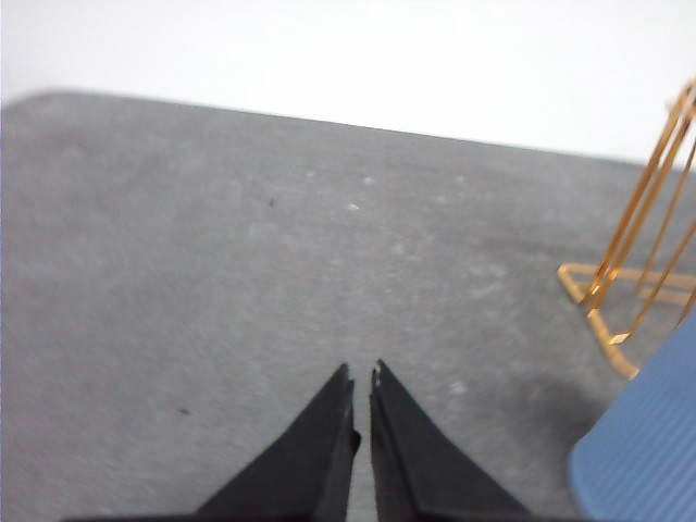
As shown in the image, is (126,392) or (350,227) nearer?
(126,392)

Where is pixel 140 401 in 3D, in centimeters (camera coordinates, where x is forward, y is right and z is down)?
(25.4, -11.3, 7.2)

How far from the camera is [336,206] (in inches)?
18.59

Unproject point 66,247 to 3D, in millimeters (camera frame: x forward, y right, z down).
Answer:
(360, -214, -9)

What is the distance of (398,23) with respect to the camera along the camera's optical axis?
25.37 inches

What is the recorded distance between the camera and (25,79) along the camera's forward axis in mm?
690

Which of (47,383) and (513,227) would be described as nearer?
(47,383)

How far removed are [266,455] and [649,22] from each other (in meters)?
0.755

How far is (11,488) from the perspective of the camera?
20.7 cm

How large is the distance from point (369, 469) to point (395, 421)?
160mm

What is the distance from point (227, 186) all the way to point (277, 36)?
287mm

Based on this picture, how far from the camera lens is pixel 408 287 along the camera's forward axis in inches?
14.57

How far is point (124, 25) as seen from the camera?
25.65 inches

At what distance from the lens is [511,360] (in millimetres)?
316

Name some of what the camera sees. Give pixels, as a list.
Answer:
- rack (636, 258)

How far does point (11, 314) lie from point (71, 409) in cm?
9.2

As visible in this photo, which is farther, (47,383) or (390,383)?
(47,383)

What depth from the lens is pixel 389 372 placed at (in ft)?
0.382
